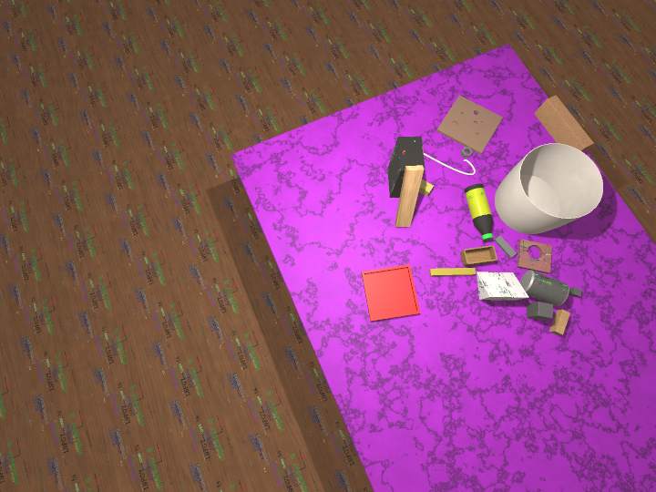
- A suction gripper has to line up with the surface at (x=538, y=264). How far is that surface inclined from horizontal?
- about 1°
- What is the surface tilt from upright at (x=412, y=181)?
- about 24°
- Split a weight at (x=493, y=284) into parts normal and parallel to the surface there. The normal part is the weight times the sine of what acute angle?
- about 51°
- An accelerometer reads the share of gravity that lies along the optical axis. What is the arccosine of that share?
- about 15°
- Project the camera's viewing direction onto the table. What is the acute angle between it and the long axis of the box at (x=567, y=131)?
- about 25°
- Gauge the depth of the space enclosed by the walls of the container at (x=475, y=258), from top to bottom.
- about 0.030m
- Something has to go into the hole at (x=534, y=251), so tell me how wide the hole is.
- about 0.046m
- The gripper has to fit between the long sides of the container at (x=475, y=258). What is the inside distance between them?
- about 0.041m
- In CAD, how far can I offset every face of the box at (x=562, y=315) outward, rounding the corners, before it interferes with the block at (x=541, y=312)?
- about 0.035m
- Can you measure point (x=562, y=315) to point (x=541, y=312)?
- about 0.087m
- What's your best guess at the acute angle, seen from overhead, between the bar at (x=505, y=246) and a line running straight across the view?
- about 53°
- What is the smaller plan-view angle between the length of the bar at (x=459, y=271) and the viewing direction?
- about 90°
